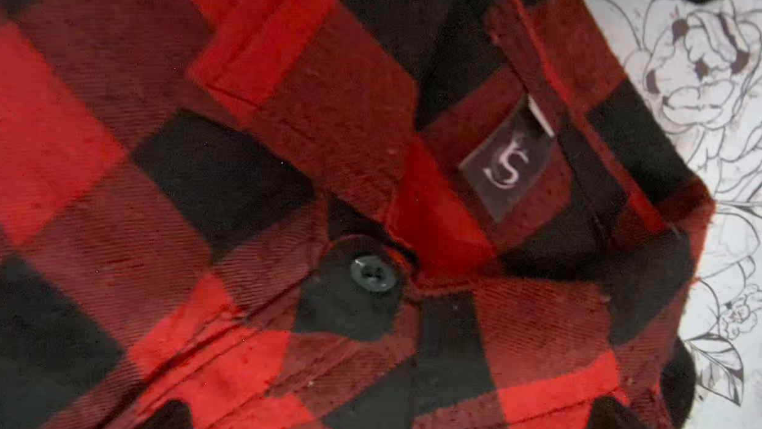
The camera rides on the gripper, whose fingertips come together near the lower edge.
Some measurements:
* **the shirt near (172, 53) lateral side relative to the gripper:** left
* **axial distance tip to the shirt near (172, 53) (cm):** 4
